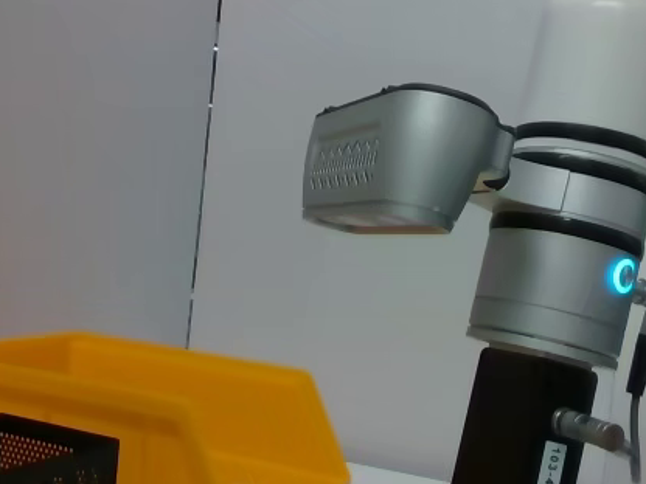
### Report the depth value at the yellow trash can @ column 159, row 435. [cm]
47.1 centimeters.

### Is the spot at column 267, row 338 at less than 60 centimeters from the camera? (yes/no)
No.

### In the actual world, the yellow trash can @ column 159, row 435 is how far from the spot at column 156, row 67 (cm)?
44.1 centimeters.

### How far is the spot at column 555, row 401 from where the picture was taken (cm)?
36.1 centimeters.

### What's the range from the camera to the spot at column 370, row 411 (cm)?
86.9 centimeters.

